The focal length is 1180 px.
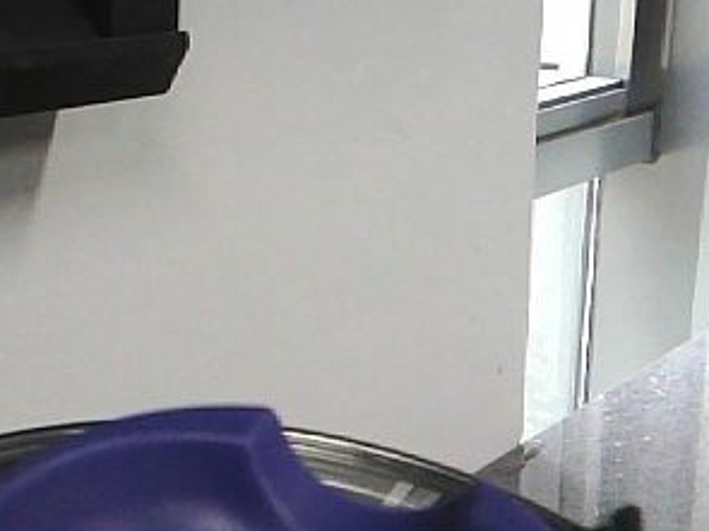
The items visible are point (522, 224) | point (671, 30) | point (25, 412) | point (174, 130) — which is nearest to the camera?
point (25, 412)

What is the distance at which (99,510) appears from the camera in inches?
4.06

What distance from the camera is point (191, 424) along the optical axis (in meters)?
0.109

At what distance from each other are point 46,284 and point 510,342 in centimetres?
40.2

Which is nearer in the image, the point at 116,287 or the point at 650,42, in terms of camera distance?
the point at 116,287

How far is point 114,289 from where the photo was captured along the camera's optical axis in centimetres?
52.3

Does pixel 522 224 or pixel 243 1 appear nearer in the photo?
pixel 243 1

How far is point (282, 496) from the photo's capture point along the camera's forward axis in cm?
10.7

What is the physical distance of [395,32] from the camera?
647 mm

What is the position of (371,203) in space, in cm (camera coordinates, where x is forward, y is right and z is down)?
(66.1, 0.9, -3.5)

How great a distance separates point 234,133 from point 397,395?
0.225 metres

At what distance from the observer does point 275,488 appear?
10.7cm

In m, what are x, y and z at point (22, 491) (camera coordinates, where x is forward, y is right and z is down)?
(0.100, -0.028, 0.019)

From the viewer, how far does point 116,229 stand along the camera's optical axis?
1.700 feet

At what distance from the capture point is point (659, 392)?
928mm

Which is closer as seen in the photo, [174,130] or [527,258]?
[174,130]

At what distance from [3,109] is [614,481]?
1.751 feet

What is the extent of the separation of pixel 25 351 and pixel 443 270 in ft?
1.021

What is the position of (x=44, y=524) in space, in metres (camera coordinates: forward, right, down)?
(0.100, -0.026, 0.022)

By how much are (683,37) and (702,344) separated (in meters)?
0.779

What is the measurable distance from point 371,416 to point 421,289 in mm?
83

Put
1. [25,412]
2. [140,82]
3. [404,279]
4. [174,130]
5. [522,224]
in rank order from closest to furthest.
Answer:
[140,82], [25,412], [174,130], [404,279], [522,224]

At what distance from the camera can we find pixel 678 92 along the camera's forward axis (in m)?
1.711
